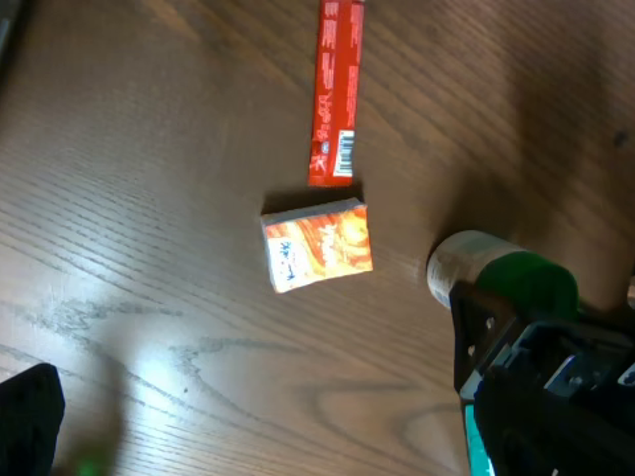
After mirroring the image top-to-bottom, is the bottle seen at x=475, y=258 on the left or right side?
Right
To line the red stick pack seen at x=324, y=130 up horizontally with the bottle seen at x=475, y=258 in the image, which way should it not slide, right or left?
Left
